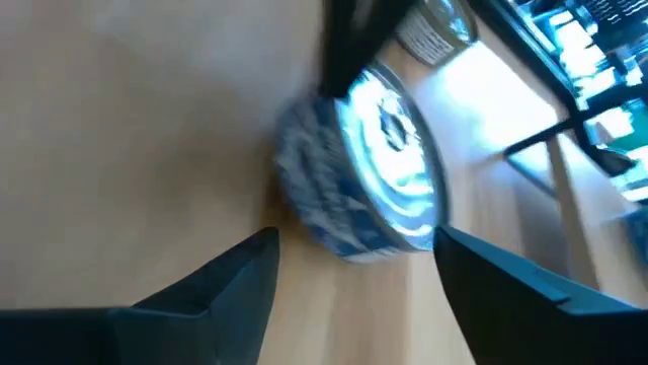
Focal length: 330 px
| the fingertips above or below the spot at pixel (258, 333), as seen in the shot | above |
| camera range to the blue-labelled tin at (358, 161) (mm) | 109 |
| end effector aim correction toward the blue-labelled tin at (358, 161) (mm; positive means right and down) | [-1, -24] |
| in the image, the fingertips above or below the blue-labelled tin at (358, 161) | below |
